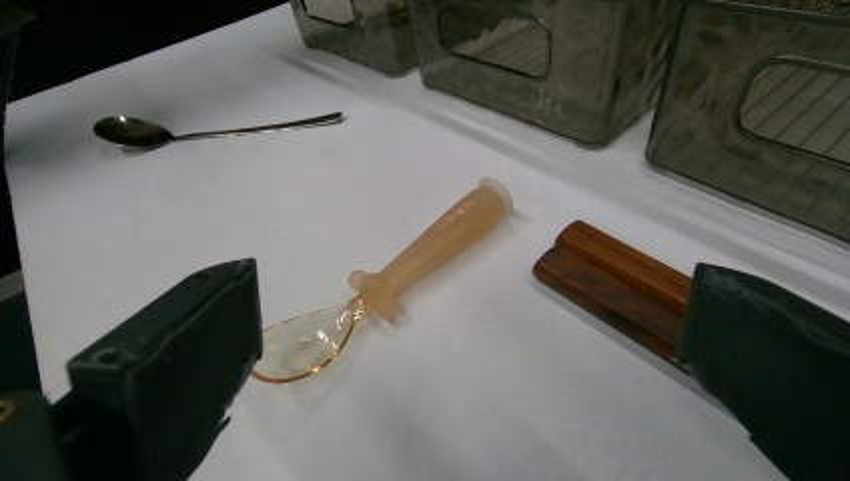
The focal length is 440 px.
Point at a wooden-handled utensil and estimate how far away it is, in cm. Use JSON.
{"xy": [612, 281], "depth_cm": 15.9}
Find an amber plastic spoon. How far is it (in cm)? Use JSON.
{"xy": [399, 281], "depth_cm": 18.2}
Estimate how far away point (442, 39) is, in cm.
27.1
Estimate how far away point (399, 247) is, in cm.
20.3
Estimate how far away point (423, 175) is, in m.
0.24
